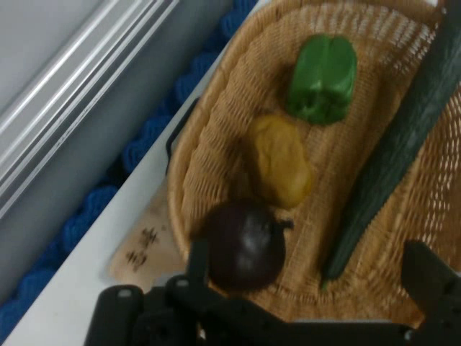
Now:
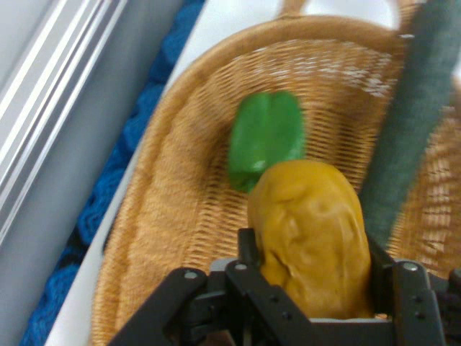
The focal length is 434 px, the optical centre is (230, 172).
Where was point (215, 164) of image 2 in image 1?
[271, 94]
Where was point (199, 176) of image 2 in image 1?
[256, 100]
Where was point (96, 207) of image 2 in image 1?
[142, 141]
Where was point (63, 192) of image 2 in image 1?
[116, 122]
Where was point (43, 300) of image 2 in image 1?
[78, 212]
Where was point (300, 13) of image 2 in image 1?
out of view
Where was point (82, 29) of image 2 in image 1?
out of view
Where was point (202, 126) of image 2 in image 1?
[267, 60]
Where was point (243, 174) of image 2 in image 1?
[300, 91]
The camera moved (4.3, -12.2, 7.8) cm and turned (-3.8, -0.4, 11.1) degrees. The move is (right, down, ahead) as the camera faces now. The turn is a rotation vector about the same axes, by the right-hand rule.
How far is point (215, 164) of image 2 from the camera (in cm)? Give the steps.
Same point in image 1: (271, 94)
Lens distortion: small
Without the rotation = (271, 94) rotated by (3.8, 0.4, -11.1) degrees = (256, 57)
Disparity in y = 57 - 164 = -107 px
Pixels from centre = 57 - 172 = -115 px
Depth = (focal length × move down - pixels from centre × move ahead) / disparity = (434 × (-12.2) - (-115) × 7.8) / (-107) = (-5294.8 - (-897)) / (-107) = -4397.8 / (-107) = 41.1 cm
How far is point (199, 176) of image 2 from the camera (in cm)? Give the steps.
Same point in image 1: (256, 100)
Lens distortion: small
Without the rotation = (256, 100) rotated by (3.8, 0.4, -11.1) degrees = (242, 66)
Disparity in y = 66 - 176 = -110 px
Pixels from centre = 66 - 172 = -106 px
Depth = (focal length × move down - pixels from centre × move ahead) / disparity = (434 × (-12.2) - (-106) × 7.8) / (-110) = (-5294.8 - (-826.8)) / (-110) = -4468 / (-110) = 40.6 cm
